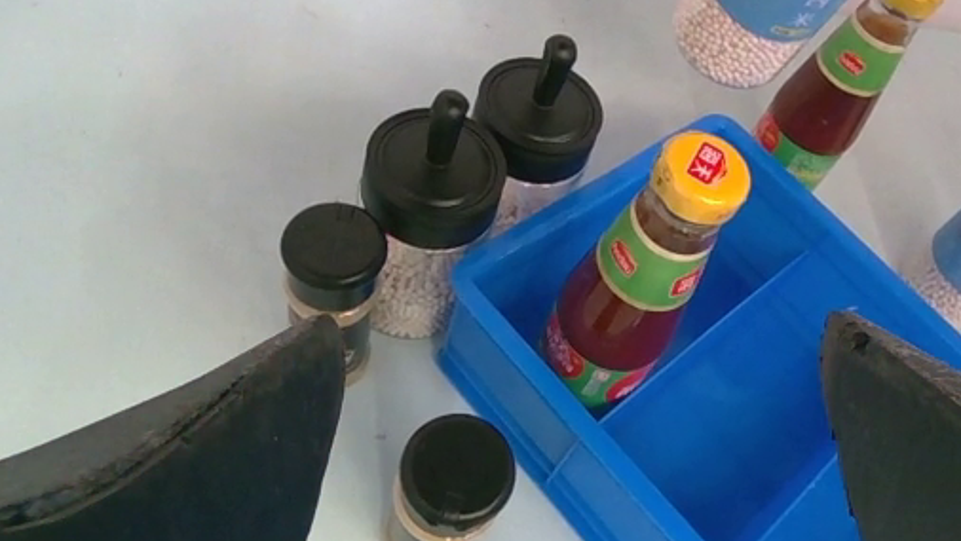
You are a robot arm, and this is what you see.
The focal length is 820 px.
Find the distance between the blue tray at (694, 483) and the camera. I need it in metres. 0.417 m
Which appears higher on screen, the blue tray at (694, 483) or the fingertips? the fingertips
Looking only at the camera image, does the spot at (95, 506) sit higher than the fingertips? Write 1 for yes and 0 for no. 0
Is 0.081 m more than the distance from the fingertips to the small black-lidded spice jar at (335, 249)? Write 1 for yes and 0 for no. 0
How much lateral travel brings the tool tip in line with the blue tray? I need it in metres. 0.056 m right
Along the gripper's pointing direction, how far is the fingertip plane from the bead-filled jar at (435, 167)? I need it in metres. 0.164 m
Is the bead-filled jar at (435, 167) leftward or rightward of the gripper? left
